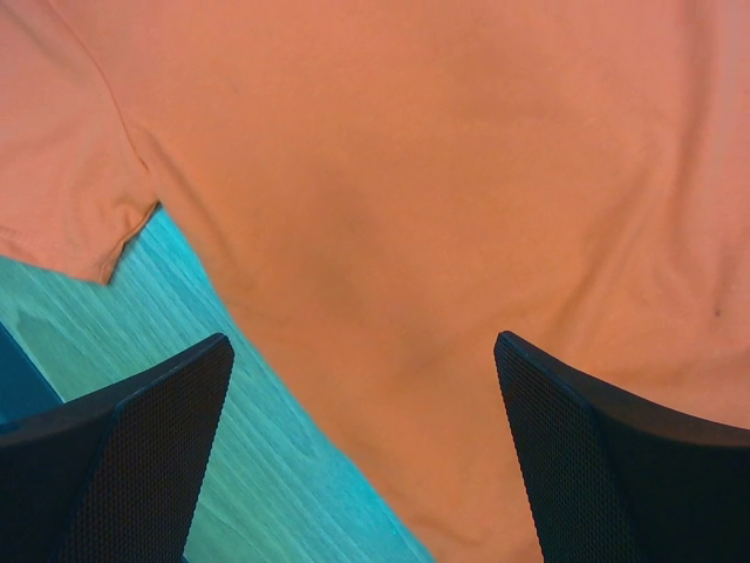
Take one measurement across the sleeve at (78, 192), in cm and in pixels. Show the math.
Real size ~ 14.8 cm
Opposite edges: (78, 40), (78, 277)
Size in pixels = 277 - 40 = 237 px
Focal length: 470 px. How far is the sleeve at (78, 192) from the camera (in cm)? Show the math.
Distance from the camera = focal length * real size / size in pixels = 470 * 14.8 / 237 = 29.4 cm
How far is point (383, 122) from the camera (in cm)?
27.8
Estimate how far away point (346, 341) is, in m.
0.29
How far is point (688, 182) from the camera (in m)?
0.27
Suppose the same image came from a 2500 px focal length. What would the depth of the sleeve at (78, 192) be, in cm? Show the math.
Distance from the camera = focal length * real size / size in pixels = 2500 * 14.8 / 237 = 156.1 cm
